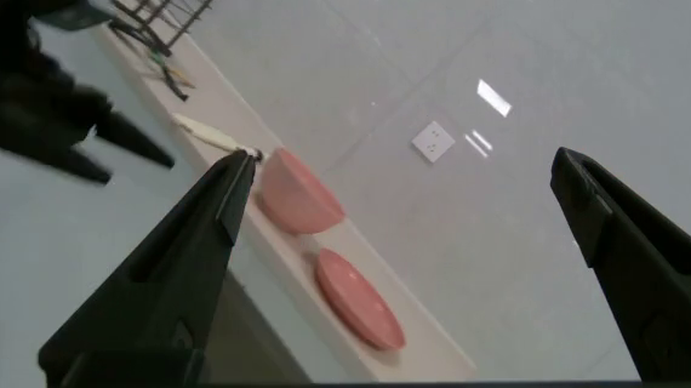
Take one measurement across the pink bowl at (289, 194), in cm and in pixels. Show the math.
Real size ≈ 12.7 cm
Edges: (263, 168), (325, 230)
Apparent size = √((325 - 263)² + (230 - 168)²) = 88 px
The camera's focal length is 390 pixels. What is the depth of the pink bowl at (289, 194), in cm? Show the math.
Depth = focal length · real size / apparent size = 390 · 12.7 / 88 = 56.3 cm
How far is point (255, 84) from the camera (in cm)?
126.8
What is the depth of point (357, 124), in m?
1.162
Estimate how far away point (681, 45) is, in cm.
100.3
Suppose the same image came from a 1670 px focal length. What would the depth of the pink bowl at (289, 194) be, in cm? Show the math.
Depth = focal length · real size / apparent size = 1670 · 12.7 / 88 = 241.0 cm
